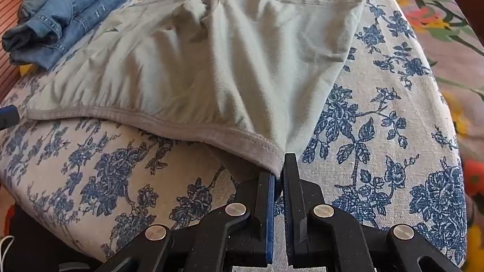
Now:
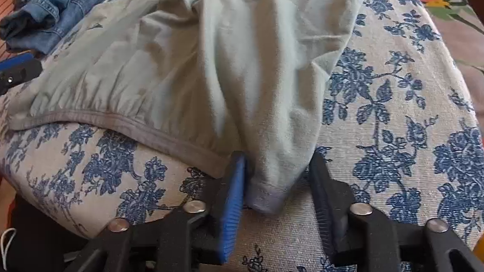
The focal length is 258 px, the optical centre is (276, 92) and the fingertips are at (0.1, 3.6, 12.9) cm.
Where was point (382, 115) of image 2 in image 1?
[363, 155]
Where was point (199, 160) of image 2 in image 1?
[188, 191]
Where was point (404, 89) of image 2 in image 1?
[387, 127]
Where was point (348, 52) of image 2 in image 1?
[335, 89]
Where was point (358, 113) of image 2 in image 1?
[339, 152]
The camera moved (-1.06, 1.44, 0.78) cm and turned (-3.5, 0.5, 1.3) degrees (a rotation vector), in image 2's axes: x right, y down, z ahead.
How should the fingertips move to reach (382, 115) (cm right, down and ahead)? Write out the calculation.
Same point in image 1: (363, 155)
Lens distortion: too large to triangulate
Depth by eye ≈ 14.4 cm
Right of the camera ≈ 6.4 cm
Down from the camera ≈ 1.4 cm
From the fingertips = (right, down, depth) − fingertips = (6.4, 1.4, 14.4) − (0.1, 3.6, 12.9) = (6.3, -2.2, 1.5) cm
Is that point where the fingertips would close? no
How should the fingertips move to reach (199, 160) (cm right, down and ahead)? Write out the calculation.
Same point in image 1: (188, 191)
Lens distortion: too large to triangulate
Depth by eye ≈ 14.4 cm
Right of the camera ≈ -4.5 cm
Down from the camera ≈ 4.0 cm
From the fingertips = (right, down, depth) − fingertips = (-4.5, 4.0, 14.4) − (0.1, 3.6, 12.9) = (-4.6, 0.4, 1.5) cm
Is that point where the fingertips would close? maybe
